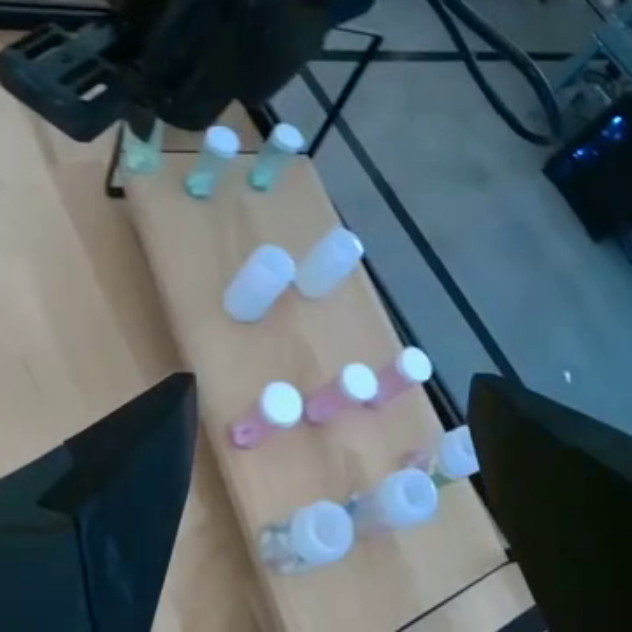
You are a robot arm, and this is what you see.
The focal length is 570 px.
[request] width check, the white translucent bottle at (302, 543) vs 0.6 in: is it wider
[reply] Yes.
